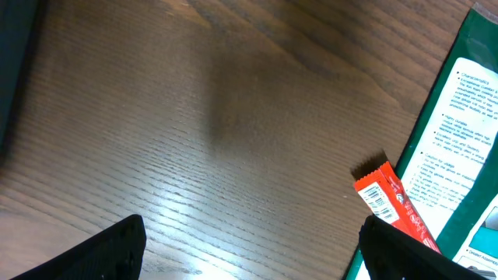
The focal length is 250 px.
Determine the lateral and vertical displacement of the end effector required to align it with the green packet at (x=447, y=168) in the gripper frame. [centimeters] You'd move 15.3 centimeters to the right and 3.3 centimeters down.
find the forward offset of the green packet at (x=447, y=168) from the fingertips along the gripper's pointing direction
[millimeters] That'd be 95 millimeters.
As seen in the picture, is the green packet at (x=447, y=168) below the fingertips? No.
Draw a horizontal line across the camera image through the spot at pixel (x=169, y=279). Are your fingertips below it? No.
